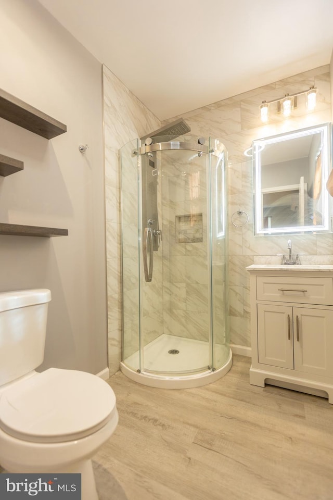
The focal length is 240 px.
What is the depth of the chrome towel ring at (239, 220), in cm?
239.1
